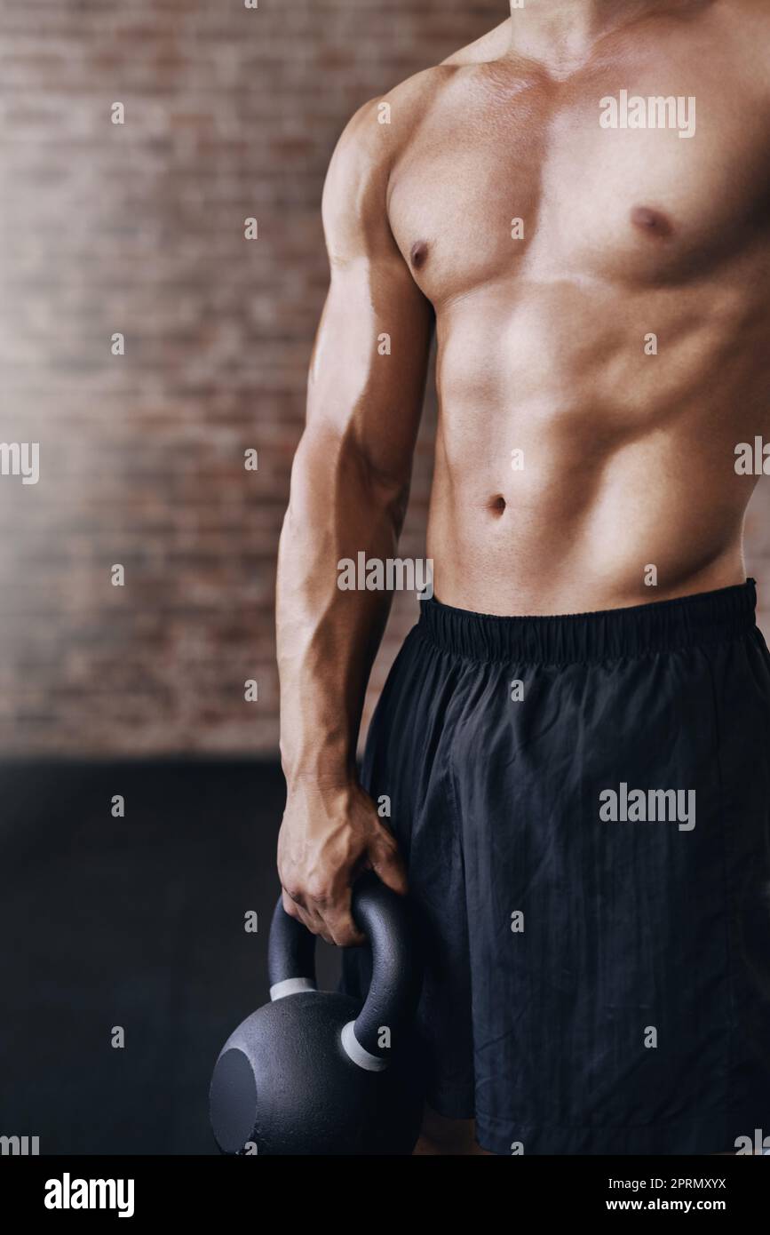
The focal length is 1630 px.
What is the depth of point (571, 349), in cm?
141.9
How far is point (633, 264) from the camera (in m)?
1.396
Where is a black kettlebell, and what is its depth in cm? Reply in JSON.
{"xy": [326, 1047], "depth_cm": 142.4}
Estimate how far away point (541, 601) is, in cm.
144.9
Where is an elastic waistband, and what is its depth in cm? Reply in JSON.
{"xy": [592, 629], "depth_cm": 142.3}
